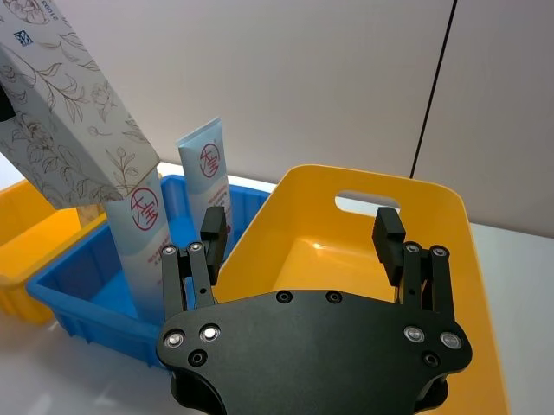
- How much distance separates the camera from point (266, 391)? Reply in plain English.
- 9.8 cm or so.
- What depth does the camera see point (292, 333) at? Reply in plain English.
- The camera is 11.3 cm from point (292, 333).
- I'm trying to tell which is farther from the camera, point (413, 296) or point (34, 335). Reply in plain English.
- Probably point (34, 335).
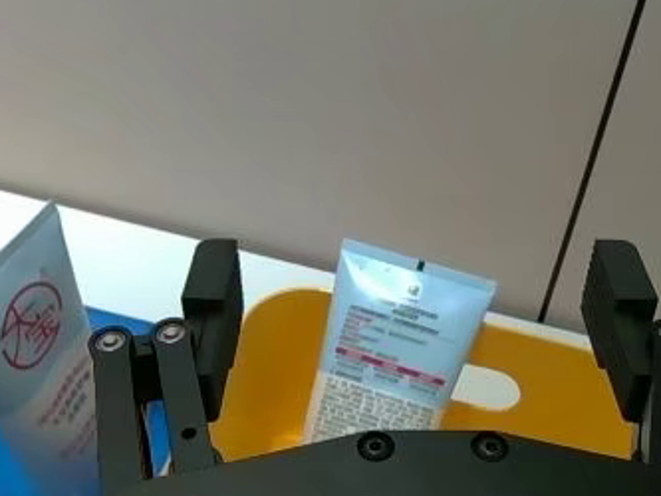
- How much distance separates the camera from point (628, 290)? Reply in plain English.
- 16.2 cm or so.
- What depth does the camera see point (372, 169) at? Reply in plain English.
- The camera is 48.6 cm from point (372, 169).
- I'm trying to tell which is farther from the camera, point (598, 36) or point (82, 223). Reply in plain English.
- Probably point (82, 223).
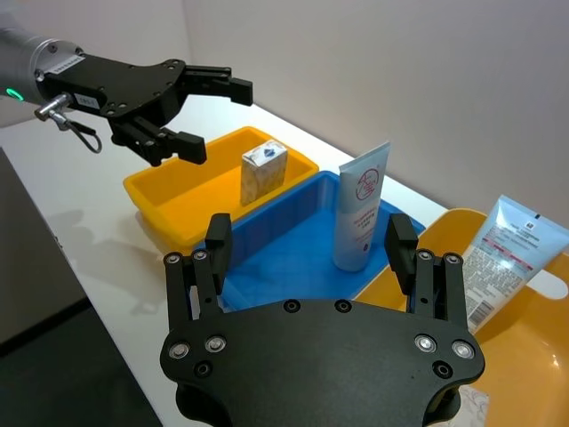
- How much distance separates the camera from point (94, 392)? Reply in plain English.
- 100.2 cm or so.
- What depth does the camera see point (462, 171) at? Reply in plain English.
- The camera is 53.0 cm from point (462, 171).
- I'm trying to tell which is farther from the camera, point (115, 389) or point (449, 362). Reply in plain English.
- Probably point (115, 389).
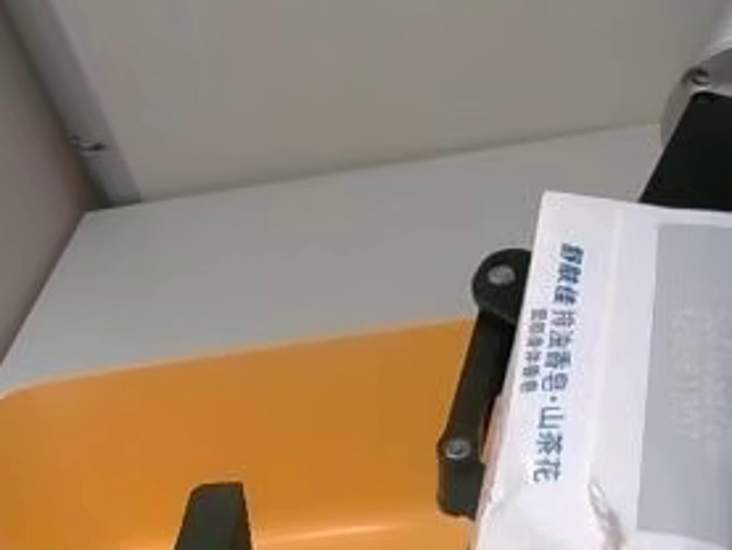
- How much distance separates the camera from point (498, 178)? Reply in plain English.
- 83.4 cm or so.
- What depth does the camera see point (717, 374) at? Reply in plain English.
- The camera is 13.4 cm from point (717, 374).
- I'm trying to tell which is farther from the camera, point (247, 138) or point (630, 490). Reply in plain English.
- Probably point (247, 138).
